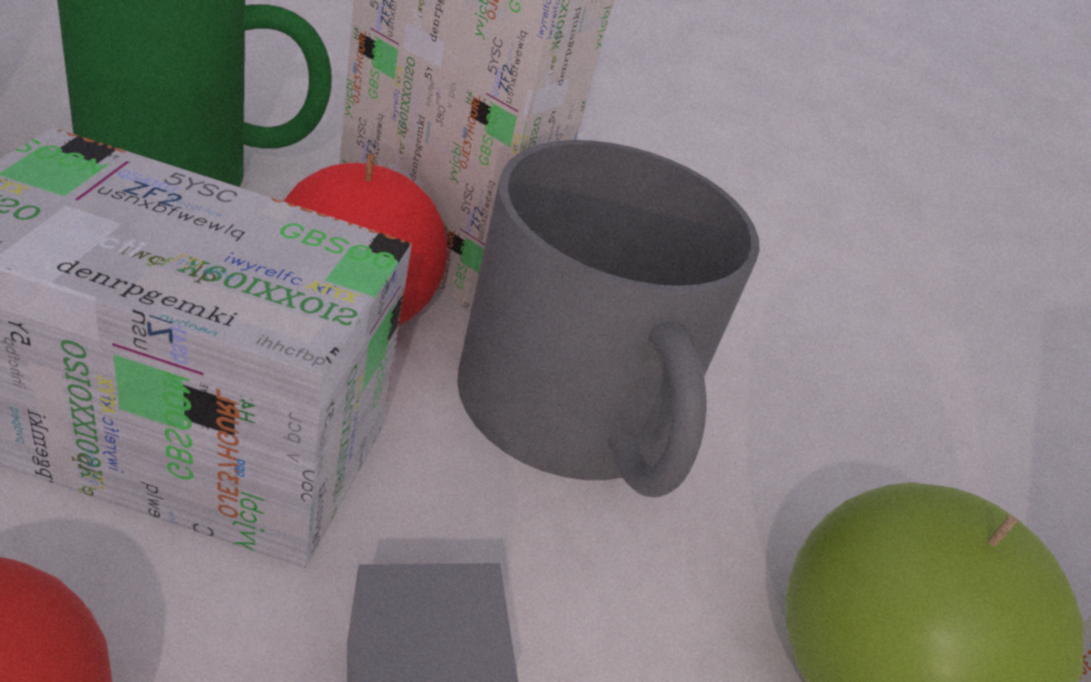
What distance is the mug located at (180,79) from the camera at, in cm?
Its depth is about 36 cm.
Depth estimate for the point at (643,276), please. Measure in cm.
The depth is 37 cm.
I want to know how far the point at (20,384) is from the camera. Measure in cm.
Close to 25 cm.
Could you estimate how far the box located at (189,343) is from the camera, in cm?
Roughly 23 cm from the viewpoint.
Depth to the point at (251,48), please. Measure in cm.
53 cm, roughly.
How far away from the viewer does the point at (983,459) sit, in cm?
It's 39 cm away.
